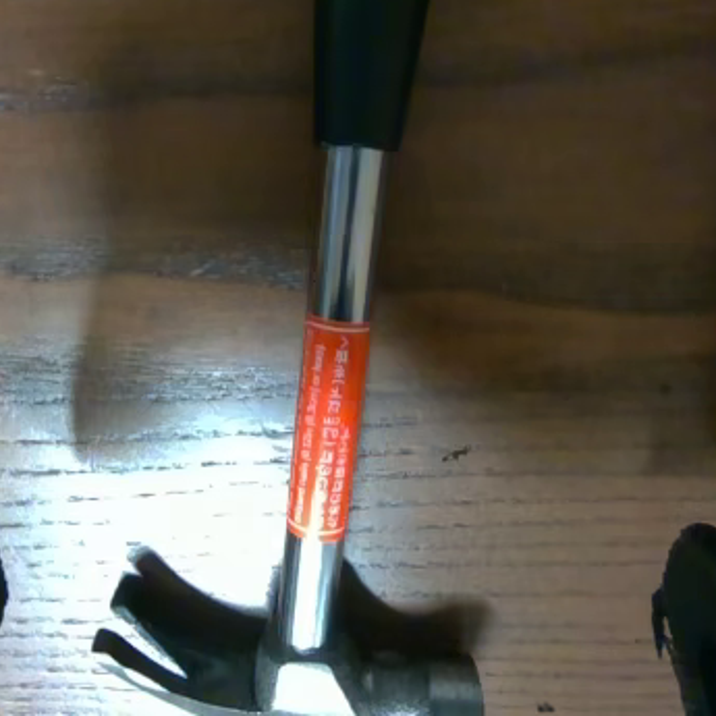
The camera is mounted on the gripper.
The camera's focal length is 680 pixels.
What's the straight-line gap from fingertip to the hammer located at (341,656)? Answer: 3 centimetres
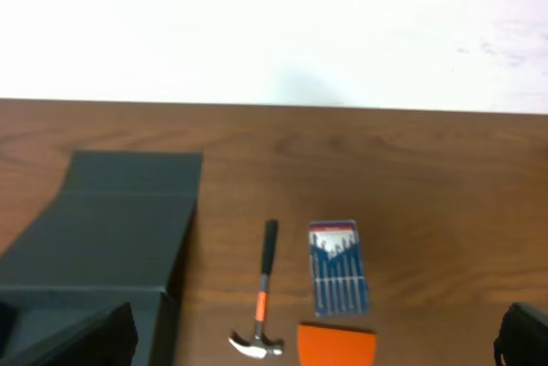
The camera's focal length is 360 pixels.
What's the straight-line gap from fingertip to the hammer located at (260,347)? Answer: 37 centimetres
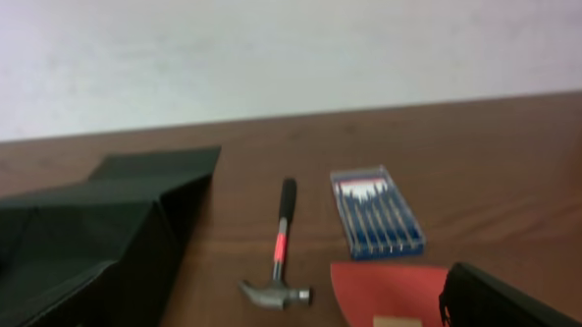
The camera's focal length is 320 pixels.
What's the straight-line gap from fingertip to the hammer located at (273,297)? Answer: 18 centimetres
